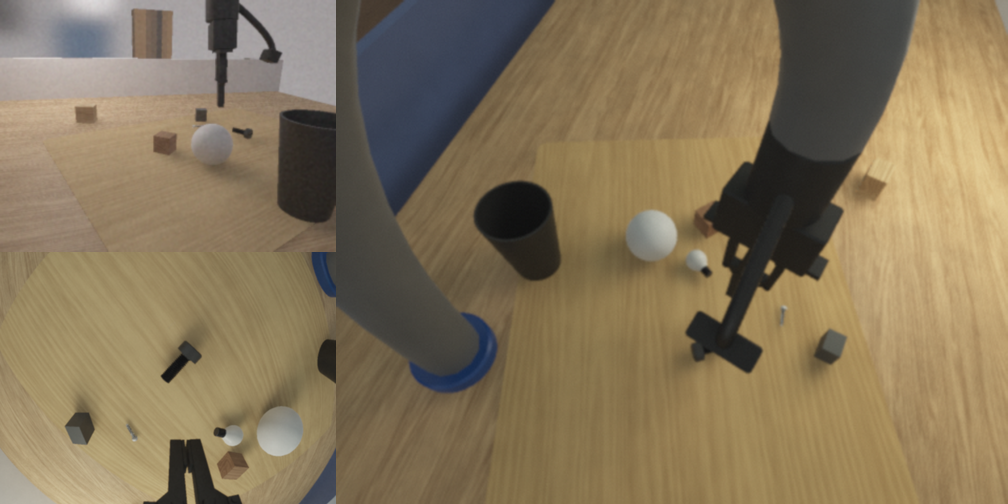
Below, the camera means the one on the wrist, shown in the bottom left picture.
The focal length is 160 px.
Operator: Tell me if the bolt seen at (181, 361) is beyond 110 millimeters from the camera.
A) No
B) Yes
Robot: B
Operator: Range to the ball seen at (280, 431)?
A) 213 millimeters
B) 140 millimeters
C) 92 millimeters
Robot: B
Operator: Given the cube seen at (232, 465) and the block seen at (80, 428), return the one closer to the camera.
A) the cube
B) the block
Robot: B
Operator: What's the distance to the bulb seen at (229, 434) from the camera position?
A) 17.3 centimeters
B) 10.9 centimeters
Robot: A
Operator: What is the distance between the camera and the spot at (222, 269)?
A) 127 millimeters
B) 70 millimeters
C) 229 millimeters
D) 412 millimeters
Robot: A
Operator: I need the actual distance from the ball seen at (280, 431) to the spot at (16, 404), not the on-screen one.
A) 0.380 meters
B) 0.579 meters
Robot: A
